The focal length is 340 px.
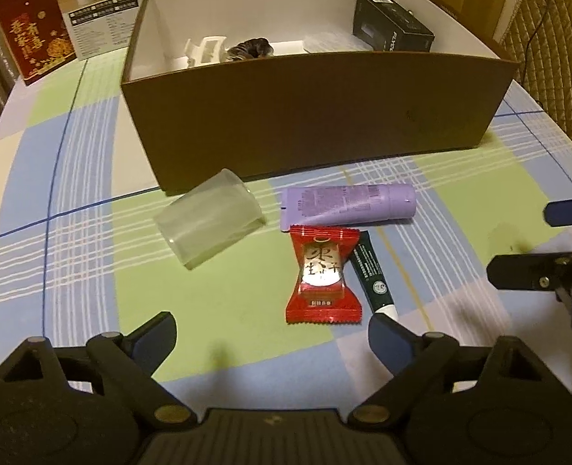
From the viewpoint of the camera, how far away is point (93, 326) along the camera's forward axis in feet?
0.698

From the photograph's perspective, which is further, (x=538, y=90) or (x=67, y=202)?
(x=538, y=90)

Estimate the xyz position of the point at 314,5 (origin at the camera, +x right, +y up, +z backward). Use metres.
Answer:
(0.038, 0.287, -0.362)

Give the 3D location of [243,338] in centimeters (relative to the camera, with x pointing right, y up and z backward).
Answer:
(-2.8, -6.9, -21.5)

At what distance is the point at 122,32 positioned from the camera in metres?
0.388

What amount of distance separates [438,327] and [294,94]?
0.191m

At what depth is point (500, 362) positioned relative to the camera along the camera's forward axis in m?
0.071

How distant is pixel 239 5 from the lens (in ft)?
1.120

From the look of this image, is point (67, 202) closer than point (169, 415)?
No

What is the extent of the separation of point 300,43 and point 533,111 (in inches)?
13.63

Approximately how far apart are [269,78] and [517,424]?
0.214 m

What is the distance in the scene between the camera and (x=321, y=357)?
21.0 cm

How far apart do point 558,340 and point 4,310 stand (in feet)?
1.544

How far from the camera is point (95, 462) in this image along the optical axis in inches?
1.66

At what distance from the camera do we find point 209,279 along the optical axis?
0.237 m

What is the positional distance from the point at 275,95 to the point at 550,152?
1.196 feet

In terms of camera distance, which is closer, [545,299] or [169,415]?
[169,415]

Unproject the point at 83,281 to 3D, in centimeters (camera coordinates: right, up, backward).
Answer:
(-15.7, -3.8, -23.0)

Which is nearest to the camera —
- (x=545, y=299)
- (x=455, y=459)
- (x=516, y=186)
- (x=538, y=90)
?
(x=455, y=459)

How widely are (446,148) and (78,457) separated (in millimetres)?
357

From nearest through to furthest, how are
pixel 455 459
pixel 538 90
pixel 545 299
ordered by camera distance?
pixel 455 459
pixel 545 299
pixel 538 90

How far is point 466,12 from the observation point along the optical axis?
70.2 cm

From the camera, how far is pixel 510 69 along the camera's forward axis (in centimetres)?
22.9
